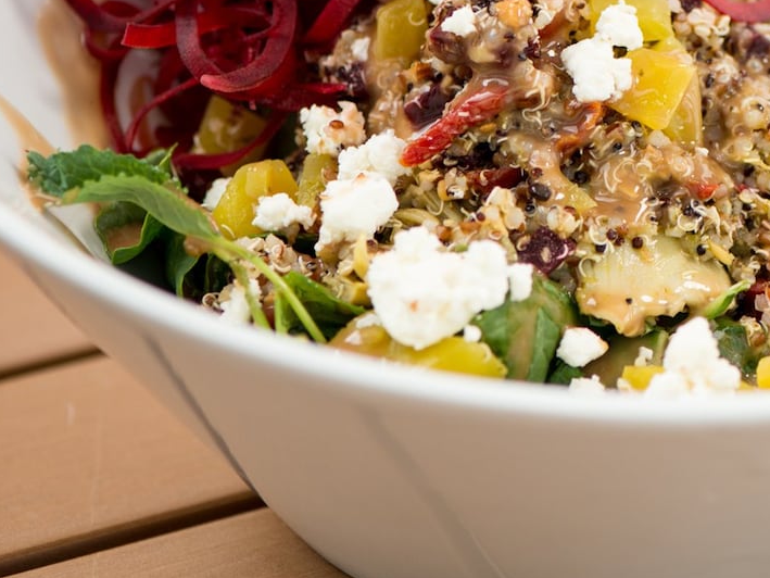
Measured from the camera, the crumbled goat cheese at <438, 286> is 14.0 inches away.
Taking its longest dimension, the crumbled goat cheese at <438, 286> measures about 0.9 inches.
